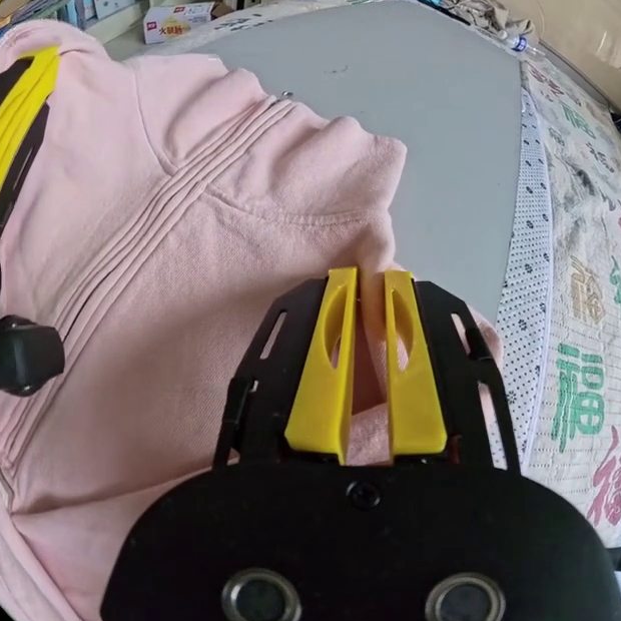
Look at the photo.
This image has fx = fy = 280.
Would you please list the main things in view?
In view are a pink garment, black and yellow grippers, a grey surface, a patterned quilted cloth, a small box and a plastic bottle.
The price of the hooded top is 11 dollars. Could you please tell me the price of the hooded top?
11 dollars.
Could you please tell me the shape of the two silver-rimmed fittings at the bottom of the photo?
They are round.
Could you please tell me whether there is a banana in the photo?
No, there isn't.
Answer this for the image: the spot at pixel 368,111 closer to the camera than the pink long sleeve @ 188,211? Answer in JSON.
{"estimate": false}
